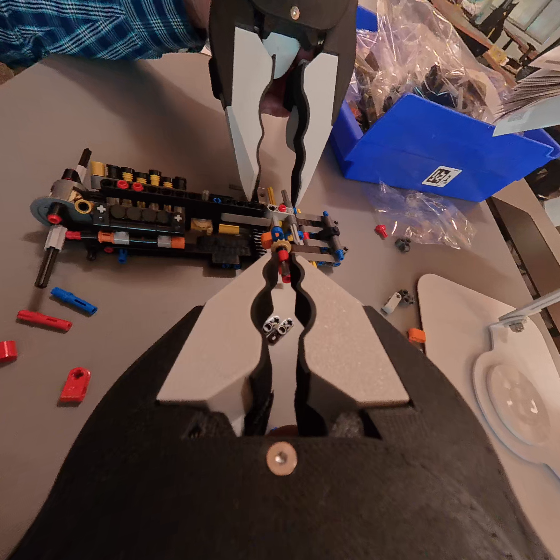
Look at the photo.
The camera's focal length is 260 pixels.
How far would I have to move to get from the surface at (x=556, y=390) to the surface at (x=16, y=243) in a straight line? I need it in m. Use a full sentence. In the real scene, the surface at (x=556, y=390) and the surface at (x=16, y=243) are separated by 0.45 m, point to point.
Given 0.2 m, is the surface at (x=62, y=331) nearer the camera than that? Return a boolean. True
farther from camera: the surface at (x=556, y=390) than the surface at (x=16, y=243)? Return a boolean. True
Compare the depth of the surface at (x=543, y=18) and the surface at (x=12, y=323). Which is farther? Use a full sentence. In terms of distance to the camera, between the surface at (x=543, y=18) and the surface at (x=12, y=323) the larger belongs to the surface at (x=543, y=18).
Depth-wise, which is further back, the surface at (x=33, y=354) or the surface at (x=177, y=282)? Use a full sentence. In terms of distance to the camera, between the surface at (x=33, y=354) and the surface at (x=177, y=282) the larger belongs to the surface at (x=177, y=282).
